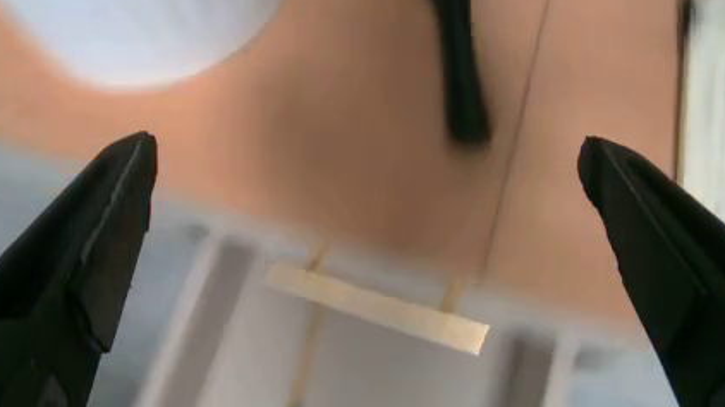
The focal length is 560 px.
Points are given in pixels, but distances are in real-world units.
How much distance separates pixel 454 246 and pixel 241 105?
13.4cm

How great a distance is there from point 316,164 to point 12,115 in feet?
0.560

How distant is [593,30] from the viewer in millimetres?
324

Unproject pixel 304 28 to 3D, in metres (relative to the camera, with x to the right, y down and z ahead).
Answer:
(-0.033, -0.100, 0.318)

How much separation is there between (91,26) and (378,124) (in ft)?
0.476

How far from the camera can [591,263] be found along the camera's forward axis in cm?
27.6

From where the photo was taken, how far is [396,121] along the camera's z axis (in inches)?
11.83

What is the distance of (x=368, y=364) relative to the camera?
25.79 inches

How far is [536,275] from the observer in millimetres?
274

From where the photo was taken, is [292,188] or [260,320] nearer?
[292,188]

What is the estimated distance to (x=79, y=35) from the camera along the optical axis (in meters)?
0.234

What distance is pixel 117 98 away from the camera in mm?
300

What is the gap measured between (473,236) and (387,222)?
42mm

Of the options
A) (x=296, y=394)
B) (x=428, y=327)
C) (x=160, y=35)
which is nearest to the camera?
(x=160, y=35)

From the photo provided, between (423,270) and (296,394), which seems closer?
(423,270)

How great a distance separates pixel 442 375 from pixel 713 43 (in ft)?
1.457

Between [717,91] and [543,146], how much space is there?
91 mm

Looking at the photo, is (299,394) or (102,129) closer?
(102,129)

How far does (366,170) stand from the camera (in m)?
0.291

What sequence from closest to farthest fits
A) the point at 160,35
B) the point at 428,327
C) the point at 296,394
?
1. the point at 160,35
2. the point at 428,327
3. the point at 296,394

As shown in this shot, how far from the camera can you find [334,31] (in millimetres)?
318

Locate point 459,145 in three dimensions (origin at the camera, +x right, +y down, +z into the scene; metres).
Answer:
(0.049, -0.030, 0.290)

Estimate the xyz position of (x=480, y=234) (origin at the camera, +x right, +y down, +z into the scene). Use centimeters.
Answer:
(5.6, 1.5, 28.0)
